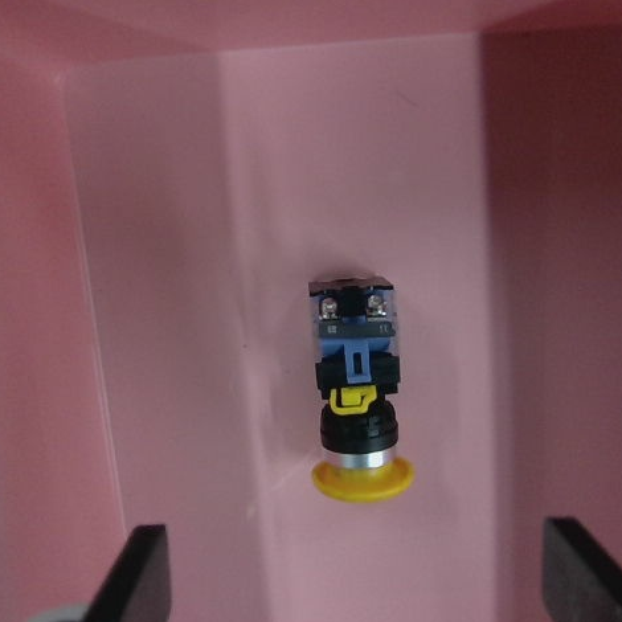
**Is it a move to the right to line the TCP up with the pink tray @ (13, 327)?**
Nope

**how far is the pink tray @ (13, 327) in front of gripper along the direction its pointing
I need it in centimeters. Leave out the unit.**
3.8

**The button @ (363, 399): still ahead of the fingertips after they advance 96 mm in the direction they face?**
Nope

